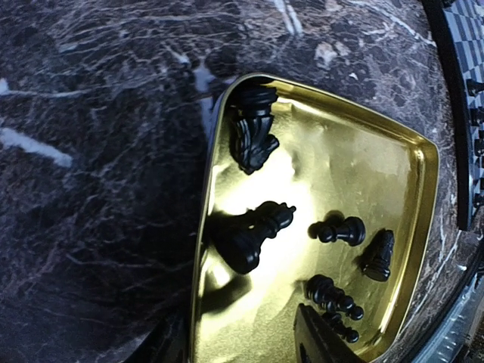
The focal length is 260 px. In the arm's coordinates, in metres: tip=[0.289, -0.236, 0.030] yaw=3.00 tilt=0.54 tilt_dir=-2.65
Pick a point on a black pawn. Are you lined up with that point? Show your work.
Black pawn: at (352, 231)
Where the gripper would land: (227, 303)
Error right in the picture ≈ 0.064 m
Error up in the picture ≈ 0.025 m
Picture right, in the arm's axes = (cos(yaw), sin(yaw)) = (cos(3.00), sin(3.00)) = (-0.990, 0.141)
Picture up, in the arm's axes = (-sin(yaw), cos(yaw)) = (-0.141, -0.990)
Move = error right * picture right + error up * picture up = 0.064 * (-0.990, 0.141) + 0.025 * (-0.141, -0.990) = (-0.067, -0.016) m
Goal = tip + move = (0.289, -0.236) + (-0.067, -0.016) = (0.222, -0.252) m
Length of the move = sqrt((-0.067)^2 + (-0.016)^2) = 0.069 m
Lined up (within 0.02 m)? 0.069 >= 0.02, so no
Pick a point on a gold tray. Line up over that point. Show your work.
Gold tray: at (345, 159)
Where the gripper would land: (227, 303)
Error right in the picture ≈ 0.064 m
Error up in the picture ≈ 0.062 m
Picture right, in the arm's axes = (cos(yaw), sin(yaw)) = (cos(3.00), sin(3.00)) = (-0.990, 0.141)
Picture up, in the arm's axes = (-sin(yaw), cos(yaw)) = (-0.141, -0.990)
Move = error right * picture right + error up * picture up = 0.064 * (-0.990, 0.141) + 0.062 * (-0.141, -0.990) = (-0.072, -0.052) m
Goal = tip + move = (0.289, -0.236) + (-0.072, -0.052) = (0.217, -0.288) m
Length of the move = sqrt((-0.072)^2 + (-0.052)^2) = 0.089 m
Already lined up (within 0.02 m)? 0.089 >= 0.02, so no
